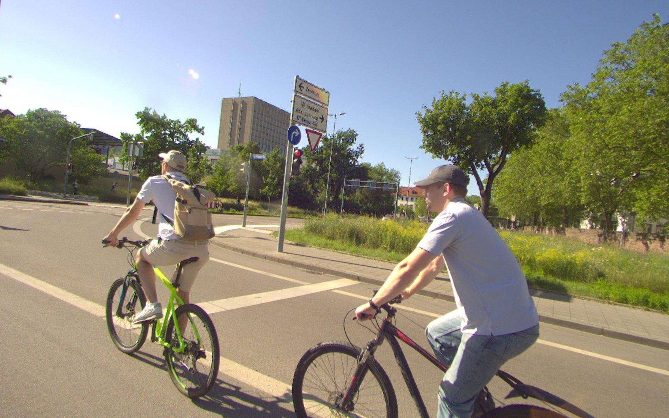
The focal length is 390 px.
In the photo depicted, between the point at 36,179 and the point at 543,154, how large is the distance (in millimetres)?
52459

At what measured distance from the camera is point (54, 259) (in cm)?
741

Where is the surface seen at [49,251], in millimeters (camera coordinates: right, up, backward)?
(-6044, -879, -8096)

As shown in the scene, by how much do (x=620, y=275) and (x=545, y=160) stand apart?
3275 centimetres

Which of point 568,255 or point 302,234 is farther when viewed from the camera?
point 302,234

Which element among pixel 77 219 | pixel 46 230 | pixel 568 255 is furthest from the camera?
pixel 77 219

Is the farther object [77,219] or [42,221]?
[77,219]

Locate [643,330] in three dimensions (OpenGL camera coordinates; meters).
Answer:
(5.76, -2.19, -7.39)

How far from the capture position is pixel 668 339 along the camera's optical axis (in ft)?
22.8

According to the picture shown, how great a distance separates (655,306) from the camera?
9.23m

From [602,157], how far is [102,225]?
131 feet

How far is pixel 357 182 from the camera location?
73.9 m

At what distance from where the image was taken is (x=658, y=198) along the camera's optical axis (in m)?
29.5

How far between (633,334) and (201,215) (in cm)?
793

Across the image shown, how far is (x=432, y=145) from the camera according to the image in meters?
26.5

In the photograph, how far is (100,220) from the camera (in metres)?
15.5

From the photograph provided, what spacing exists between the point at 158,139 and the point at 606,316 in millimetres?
51848

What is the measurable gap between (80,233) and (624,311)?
573 inches

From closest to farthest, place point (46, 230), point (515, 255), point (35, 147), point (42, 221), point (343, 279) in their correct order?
point (515, 255), point (343, 279), point (46, 230), point (42, 221), point (35, 147)

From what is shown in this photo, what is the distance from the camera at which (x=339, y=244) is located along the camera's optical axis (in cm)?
1456

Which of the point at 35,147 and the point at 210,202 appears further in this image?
the point at 35,147

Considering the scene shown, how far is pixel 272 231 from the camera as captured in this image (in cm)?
1826

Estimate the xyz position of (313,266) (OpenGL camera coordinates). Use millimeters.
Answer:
(-582, -1484, -10397)
